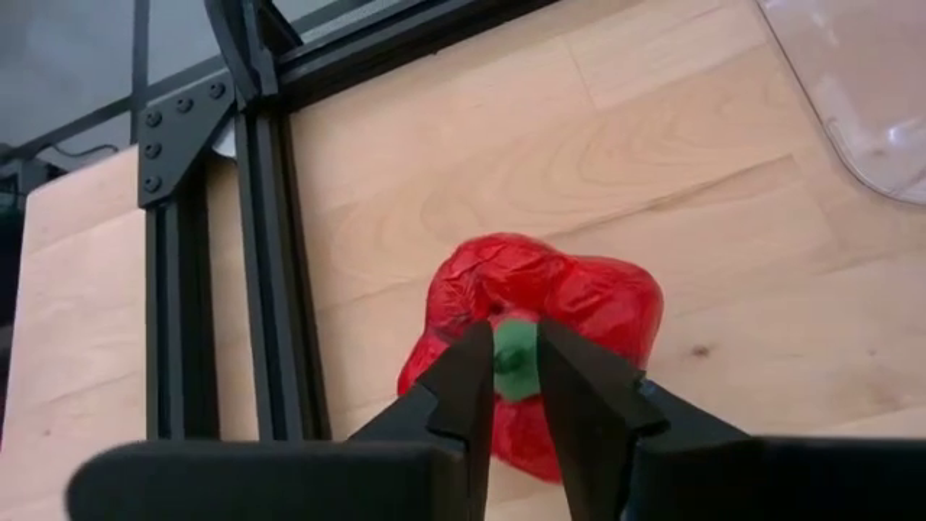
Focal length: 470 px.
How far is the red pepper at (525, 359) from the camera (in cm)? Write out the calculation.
Actual span ≈ 5.3 cm
Endpoints: (493, 453), (562, 253)
Span in pixels = √((562 − 493)² + (453 − 253)²) = 212 px
Distance from the camera = focal length × actual span / span in pixels = 470 × 5.3 / 212 = 11.8 cm
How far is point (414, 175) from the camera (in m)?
0.221
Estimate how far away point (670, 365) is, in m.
0.169
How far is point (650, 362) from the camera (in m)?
0.171
